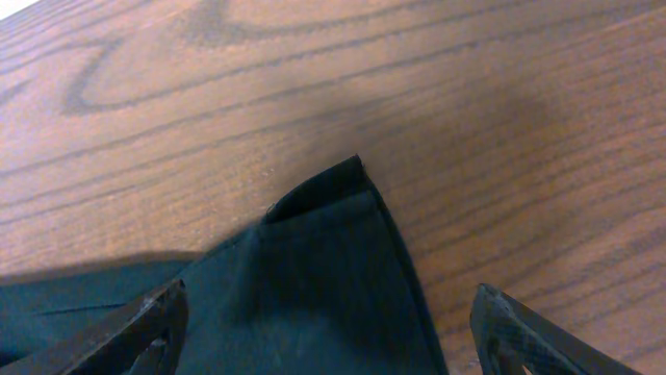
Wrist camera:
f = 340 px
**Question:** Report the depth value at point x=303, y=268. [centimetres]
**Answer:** 13.5cm

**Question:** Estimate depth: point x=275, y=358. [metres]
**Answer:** 0.131m

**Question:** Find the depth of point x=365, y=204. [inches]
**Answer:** 5.3in

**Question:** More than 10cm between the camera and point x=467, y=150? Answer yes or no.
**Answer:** Yes

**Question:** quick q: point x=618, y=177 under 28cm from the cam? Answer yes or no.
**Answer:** Yes

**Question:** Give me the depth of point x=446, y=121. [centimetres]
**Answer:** 13.4cm

